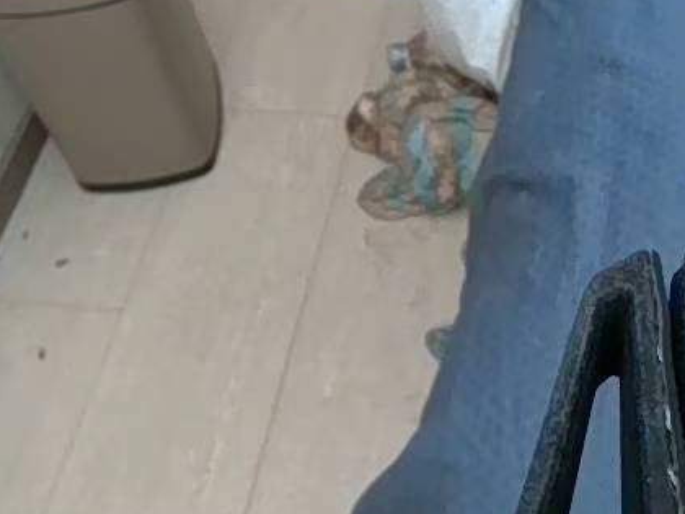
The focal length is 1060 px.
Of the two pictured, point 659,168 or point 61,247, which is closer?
point 659,168

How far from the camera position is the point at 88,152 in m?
1.348

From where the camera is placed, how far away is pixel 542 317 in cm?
50.3

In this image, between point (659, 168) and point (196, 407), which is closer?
point (659, 168)

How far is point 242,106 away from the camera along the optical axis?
144.1 cm

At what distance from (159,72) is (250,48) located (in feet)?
0.826

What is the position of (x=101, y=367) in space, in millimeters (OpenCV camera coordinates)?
(-257, 125, 1253)

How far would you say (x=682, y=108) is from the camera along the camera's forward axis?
0.532 metres

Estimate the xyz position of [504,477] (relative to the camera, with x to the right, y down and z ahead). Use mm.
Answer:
(74, 102, 484)

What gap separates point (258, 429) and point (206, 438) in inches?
2.18

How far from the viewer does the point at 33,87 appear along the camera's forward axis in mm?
1272

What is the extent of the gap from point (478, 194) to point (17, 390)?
0.776 meters

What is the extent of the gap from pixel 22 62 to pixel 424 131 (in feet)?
1.426

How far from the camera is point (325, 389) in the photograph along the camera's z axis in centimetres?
117.8

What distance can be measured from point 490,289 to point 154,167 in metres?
0.880

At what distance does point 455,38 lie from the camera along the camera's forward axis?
1219mm

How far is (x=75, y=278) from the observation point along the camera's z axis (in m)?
1.333

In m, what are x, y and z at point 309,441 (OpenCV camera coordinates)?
(-0.032, 0.195, 1.146)

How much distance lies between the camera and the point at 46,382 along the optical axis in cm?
125.6

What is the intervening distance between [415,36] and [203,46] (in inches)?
10.31
